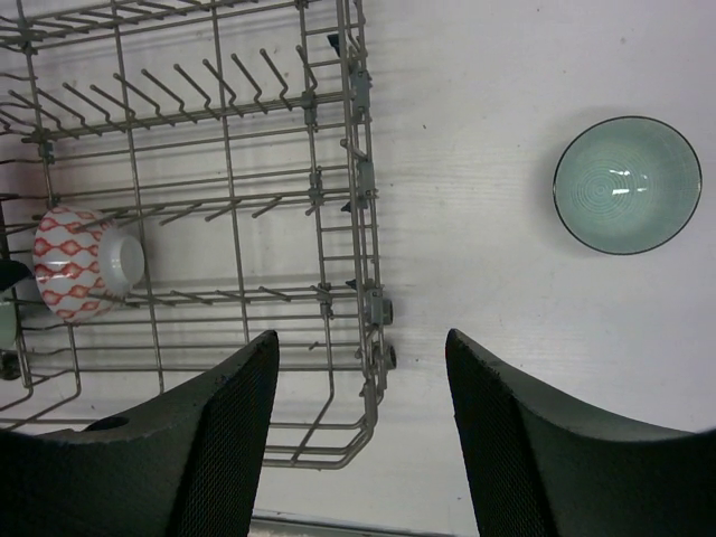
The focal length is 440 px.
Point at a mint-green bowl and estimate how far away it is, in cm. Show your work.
Pixel: (628, 178)
Edge pixels: (597, 124), (657, 245)
Size in the image = sqrt((657 - 597)**2 + (245 - 124)**2) = 135 px
Real size ~ 11.2 cm
Depth = focal length * real size / size in the image = 440 * 11.2 / 135 = 36.5 cm
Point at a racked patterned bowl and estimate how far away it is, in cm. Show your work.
Pixel: (87, 262)
Edge pixels: (48, 305), (112, 220)
Size in the image = sqrt((112 - 48)**2 + (305 - 220)**2) = 106 px
Real size ~ 9.5 cm
Depth = focal length * real size / size in the image = 440 * 9.5 / 106 = 39.4 cm
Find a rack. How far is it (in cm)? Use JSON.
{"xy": [219, 103], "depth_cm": 46.1}
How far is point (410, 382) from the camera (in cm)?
46.3
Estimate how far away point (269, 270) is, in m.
0.474
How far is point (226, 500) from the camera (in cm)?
9.0
